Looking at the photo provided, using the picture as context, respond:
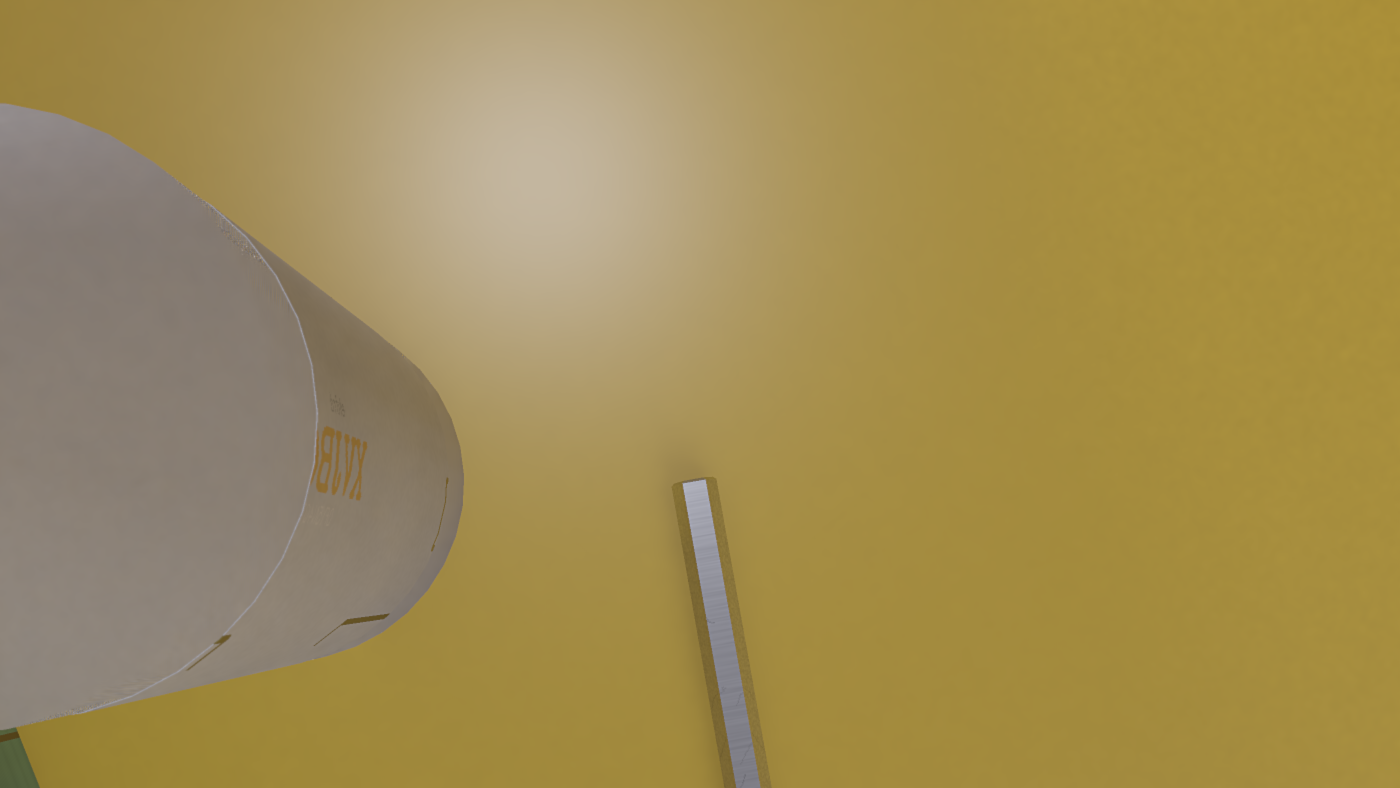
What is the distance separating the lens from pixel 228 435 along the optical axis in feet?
0.382

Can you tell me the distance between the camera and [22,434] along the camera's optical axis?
0.323 ft

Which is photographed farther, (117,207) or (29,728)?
(29,728)

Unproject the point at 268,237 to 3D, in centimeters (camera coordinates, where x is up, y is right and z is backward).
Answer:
(2.4, -6.7, -22.9)

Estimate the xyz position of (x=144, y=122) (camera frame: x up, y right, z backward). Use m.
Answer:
(0.042, -0.087, -0.231)

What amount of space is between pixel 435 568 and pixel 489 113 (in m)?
0.071

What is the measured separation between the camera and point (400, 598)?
205mm

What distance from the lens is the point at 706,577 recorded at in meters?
0.217

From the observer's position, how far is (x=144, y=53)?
0.232 m

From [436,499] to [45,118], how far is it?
0.292ft

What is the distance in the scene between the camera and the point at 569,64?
233 millimetres

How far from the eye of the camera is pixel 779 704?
0.221 metres

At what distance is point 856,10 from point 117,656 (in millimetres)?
159

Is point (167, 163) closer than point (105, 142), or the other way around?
point (105, 142)

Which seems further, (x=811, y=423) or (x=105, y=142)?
(x=811, y=423)

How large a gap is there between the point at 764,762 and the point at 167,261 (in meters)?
0.130

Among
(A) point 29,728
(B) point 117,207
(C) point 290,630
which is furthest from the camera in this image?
(A) point 29,728

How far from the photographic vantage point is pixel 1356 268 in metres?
0.229

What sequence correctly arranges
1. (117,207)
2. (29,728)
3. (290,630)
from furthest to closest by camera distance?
1. (29,728)
2. (290,630)
3. (117,207)

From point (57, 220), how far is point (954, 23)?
0.160 meters

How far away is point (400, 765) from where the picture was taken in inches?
8.64

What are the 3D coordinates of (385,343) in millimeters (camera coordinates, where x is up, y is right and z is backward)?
(7, -42, -199)

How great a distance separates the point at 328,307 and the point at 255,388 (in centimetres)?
4.3
